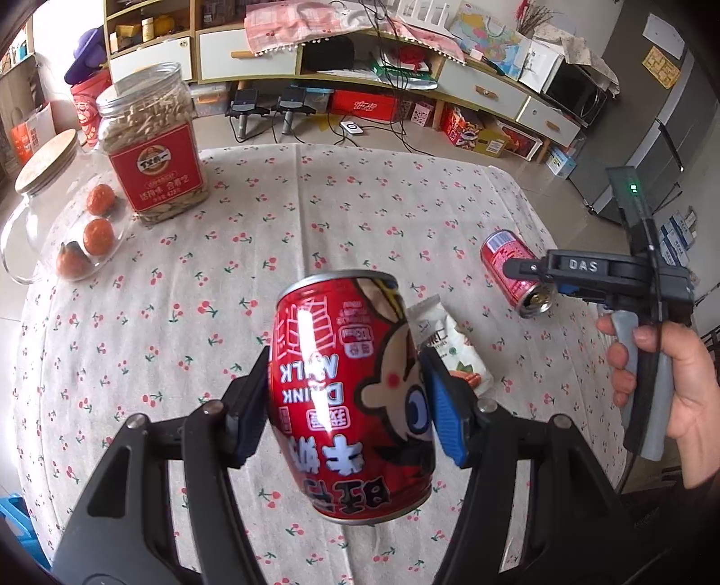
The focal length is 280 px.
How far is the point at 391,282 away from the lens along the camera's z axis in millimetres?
98

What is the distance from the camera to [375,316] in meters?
0.086

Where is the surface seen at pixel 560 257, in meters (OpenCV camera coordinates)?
(0.148, -0.018, 0.152)

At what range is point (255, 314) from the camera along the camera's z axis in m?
0.213

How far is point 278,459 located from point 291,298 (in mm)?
142

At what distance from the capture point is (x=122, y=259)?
21.0cm

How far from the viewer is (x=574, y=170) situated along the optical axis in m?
1.222

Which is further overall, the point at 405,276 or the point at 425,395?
the point at 405,276

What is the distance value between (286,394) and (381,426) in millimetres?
31

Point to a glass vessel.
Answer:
[59,230]

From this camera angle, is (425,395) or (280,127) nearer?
(425,395)

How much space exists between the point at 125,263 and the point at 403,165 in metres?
0.361

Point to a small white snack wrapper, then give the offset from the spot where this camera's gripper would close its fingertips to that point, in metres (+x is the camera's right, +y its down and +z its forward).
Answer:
(455, 351), offset (0.093, 0.025, 0.093)

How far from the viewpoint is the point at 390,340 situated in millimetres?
86

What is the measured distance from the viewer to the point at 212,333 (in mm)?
198

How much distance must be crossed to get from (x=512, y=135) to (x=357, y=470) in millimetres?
1601

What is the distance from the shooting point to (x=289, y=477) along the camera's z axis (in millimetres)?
156

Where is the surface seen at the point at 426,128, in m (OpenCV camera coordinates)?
(0.364, -0.720, 1.109)

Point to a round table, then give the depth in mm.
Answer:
(315, 189), 296 mm

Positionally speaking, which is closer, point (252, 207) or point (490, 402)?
point (490, 402)
